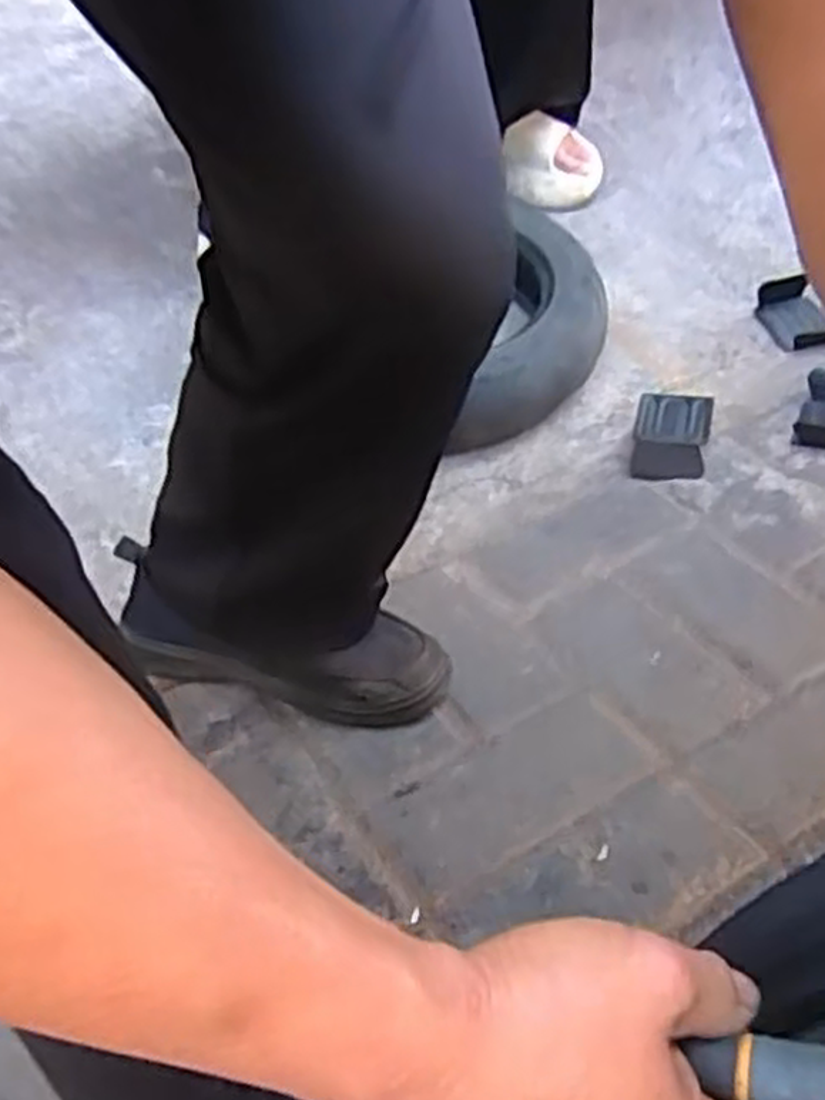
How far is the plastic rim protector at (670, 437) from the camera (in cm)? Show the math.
Endpoints: (670, 393), (670, 481)
True size ≈ 8.3 cm
Size in the image = 481 - 393 = 88 px
Focal length ≈ 1040 px
Depth = focal length · true size / size in the image = 1040 · 8.3 / 88 = 98.1 cm
